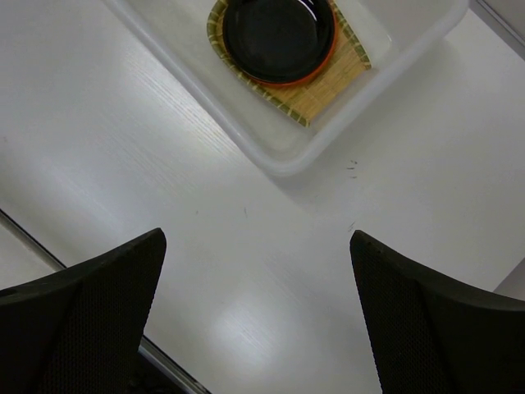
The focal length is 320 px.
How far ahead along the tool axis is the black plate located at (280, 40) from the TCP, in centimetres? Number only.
36.6
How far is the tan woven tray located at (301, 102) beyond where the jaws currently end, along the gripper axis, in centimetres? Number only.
31.0
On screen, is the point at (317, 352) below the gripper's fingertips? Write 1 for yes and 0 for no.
1
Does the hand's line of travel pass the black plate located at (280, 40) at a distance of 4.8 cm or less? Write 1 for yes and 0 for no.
0
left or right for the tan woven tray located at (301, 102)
right
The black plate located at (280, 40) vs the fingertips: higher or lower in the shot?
higher
